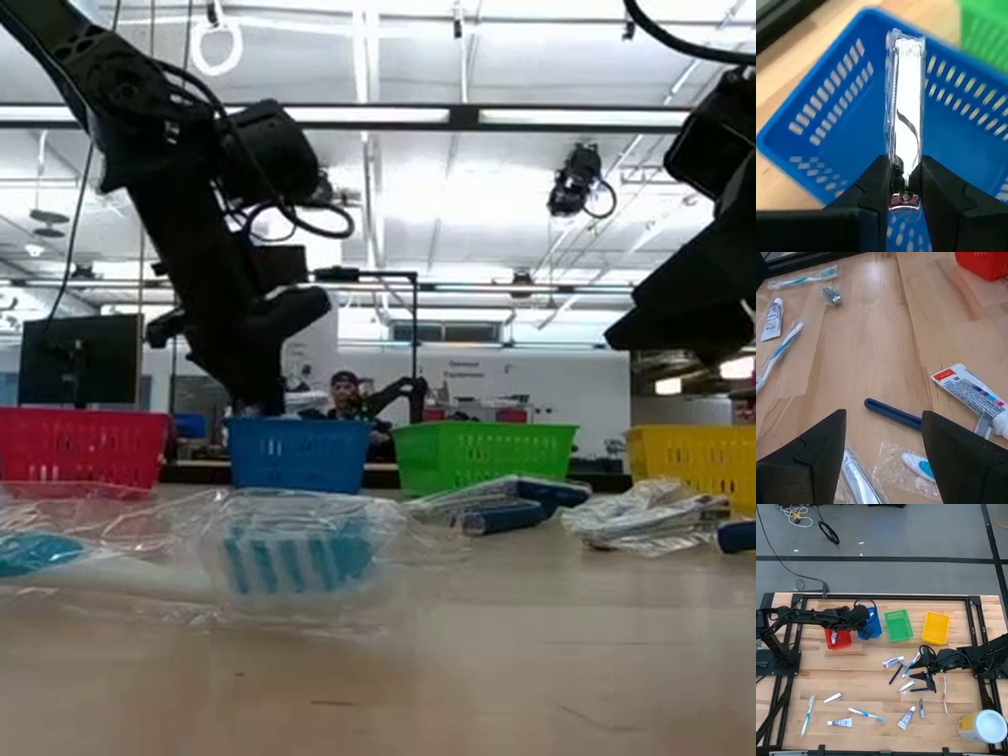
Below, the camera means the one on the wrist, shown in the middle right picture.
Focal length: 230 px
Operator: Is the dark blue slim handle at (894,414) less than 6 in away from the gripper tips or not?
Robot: Yes
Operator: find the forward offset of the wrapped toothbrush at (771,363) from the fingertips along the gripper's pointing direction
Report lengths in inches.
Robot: 8.1 in
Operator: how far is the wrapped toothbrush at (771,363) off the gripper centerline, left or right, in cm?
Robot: Left by 14.4 cm
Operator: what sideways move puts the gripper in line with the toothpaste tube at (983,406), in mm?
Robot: Right by 85 mm
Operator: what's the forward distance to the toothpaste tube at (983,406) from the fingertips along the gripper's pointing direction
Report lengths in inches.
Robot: 2.8 in
